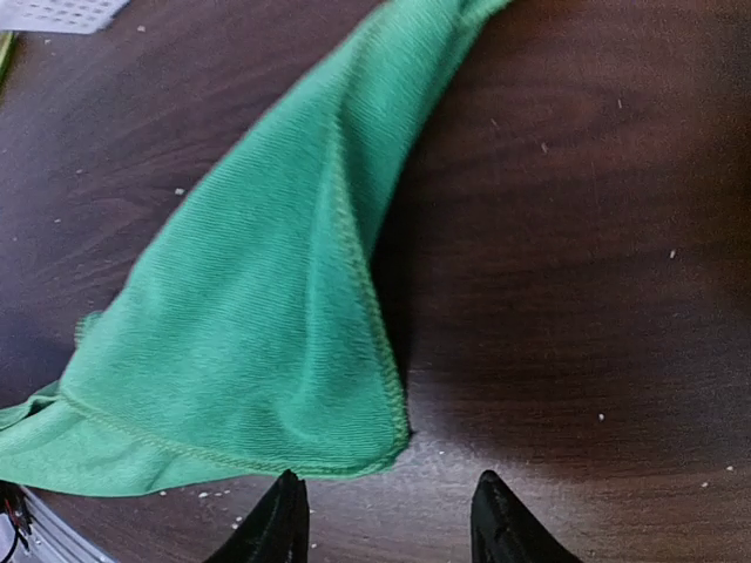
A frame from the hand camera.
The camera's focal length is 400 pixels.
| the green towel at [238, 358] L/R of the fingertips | Left |
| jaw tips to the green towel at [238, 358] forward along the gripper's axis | 0.056 metres |
